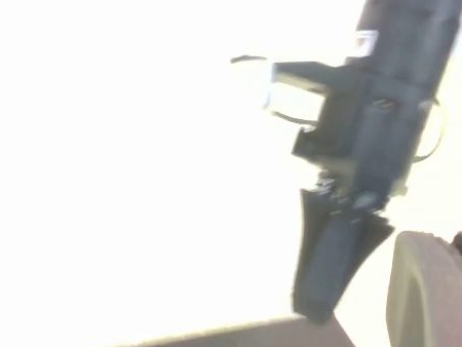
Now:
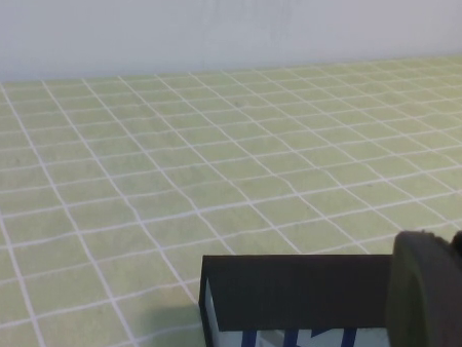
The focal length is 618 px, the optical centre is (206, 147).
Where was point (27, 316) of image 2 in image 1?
out of view
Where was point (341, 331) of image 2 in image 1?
out of view
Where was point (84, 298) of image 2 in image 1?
out of view
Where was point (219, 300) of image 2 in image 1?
out of view
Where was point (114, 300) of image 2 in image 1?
out of view
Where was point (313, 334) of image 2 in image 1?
out of view
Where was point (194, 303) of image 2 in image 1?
out of view
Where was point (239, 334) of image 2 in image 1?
out of view
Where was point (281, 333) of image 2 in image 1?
out of view
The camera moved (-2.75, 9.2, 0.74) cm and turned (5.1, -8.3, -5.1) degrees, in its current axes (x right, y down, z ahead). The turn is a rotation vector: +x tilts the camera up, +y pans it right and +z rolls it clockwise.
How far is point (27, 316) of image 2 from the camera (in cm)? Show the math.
Same point in image 1: out of view, so can't triangulate
Depth ≈ 37.7 cm
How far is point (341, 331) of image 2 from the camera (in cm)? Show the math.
Same point in image 1: out of view, so can't triangulate
Depth ≈ 32.9 cm
